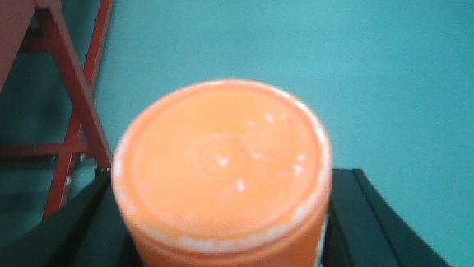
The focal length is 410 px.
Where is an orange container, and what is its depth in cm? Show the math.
Location: (222, 167)
Endpoints: (113, 187), (330, 187)
Size in pixels = 330 - 113 = 217 px
True size ≈ 5.1 cm
Depth = focal length * true size / size in pixels = 410 * 5.1 / 217 = 9.6 cm
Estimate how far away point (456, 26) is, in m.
1.766
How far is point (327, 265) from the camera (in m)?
0.113
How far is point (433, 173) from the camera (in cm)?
127.5
